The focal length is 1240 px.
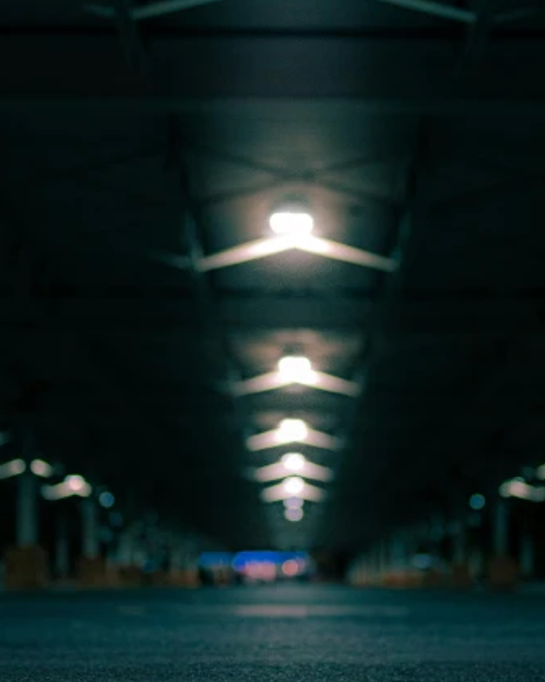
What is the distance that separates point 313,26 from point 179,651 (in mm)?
7465

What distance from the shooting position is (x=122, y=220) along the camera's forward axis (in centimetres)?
1869

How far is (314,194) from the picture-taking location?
17298 millimetres

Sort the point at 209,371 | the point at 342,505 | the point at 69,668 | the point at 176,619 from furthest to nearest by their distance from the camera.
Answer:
1. the point at 342,505
2. the point at 209,371
3. the point at 176,619
4. the point at 69,668

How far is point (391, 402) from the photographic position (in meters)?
35.8

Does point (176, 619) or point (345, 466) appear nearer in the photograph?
point (176, 619)

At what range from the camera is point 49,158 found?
53.4 feet

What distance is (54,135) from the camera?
1548 cm

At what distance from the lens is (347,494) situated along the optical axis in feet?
211

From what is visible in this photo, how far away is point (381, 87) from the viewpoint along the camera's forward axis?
1267cm

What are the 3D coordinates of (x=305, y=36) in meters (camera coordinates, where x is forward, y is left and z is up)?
(12.76, -0.34, 3.14)

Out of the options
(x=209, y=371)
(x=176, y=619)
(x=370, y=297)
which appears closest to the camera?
(x=176, y=619)

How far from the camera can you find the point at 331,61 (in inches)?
500

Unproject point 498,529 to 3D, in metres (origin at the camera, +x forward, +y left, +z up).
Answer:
(54.68, -10.04, -8.38)

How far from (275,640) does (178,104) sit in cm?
613

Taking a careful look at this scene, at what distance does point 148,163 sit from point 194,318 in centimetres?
687

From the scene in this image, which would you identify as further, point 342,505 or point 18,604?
point 342,505

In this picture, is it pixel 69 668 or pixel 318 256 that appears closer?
pixel 69 668

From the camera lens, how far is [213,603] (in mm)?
22643

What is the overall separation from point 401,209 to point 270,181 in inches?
85.2

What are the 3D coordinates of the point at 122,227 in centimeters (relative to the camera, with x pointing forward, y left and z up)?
(1900, 229, 175)

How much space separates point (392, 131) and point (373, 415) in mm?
23257

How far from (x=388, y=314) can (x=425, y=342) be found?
5790 mm
